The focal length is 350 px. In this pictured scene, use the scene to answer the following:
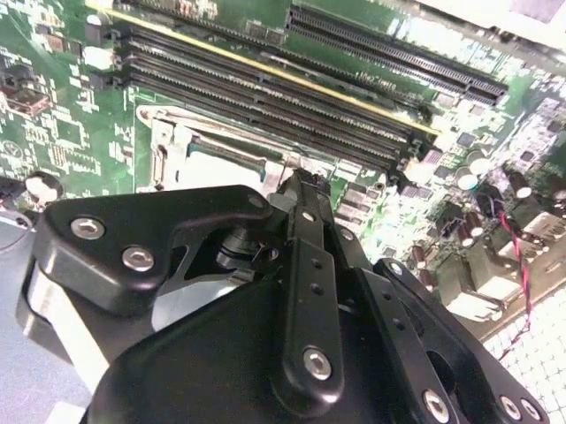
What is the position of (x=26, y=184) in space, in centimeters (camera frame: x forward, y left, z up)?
(22.1, 16.2, 1.7)

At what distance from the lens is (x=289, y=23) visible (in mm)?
131

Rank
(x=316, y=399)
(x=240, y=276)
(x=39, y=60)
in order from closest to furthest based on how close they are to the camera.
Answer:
(x=316, y=399)
(x=240, y=276)
(x=39, y=60)

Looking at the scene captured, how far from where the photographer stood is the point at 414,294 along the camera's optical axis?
0.108 m

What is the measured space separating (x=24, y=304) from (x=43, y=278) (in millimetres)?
14

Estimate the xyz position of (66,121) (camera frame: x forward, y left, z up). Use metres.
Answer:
(0.192, 0.118, 0.049)

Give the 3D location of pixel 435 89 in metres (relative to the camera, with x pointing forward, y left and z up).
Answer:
(0.147, -0.065, 0.051)

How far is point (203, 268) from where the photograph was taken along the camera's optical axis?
0.102m

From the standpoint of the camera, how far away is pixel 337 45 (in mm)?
134

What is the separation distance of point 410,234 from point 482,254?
37mm

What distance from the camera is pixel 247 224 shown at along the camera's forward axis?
10.5 cm

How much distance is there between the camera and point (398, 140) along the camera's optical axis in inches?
6.44

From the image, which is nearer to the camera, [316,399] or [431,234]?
[316,399]

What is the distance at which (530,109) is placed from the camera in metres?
0.145

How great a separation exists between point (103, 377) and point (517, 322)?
0.190 meters

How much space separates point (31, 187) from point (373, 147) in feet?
0.694

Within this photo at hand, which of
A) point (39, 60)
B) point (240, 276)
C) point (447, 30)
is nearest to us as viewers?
point (240, 276)

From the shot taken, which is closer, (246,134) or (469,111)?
(469,111)

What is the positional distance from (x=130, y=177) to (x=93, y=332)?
0.163 metres

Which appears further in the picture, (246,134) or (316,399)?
(246,134)

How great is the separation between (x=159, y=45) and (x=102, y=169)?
9.2 centimetres

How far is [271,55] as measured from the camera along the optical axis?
145 mm

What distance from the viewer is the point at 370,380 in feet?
0.239
